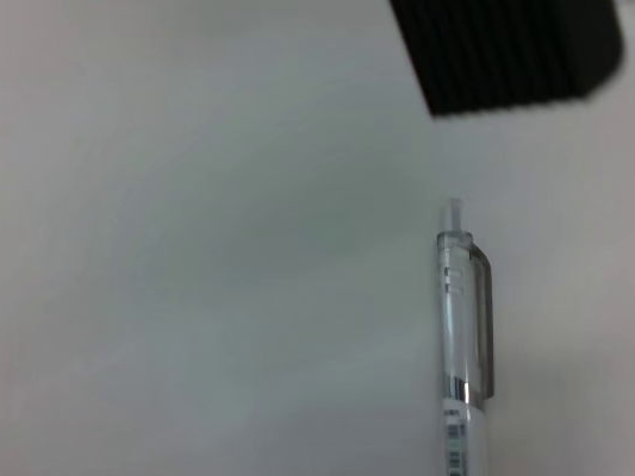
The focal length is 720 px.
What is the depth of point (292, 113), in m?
0.238
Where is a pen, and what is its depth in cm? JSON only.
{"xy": [462, 264], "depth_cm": 22.0}
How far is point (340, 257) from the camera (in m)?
0.224
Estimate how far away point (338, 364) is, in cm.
21.5
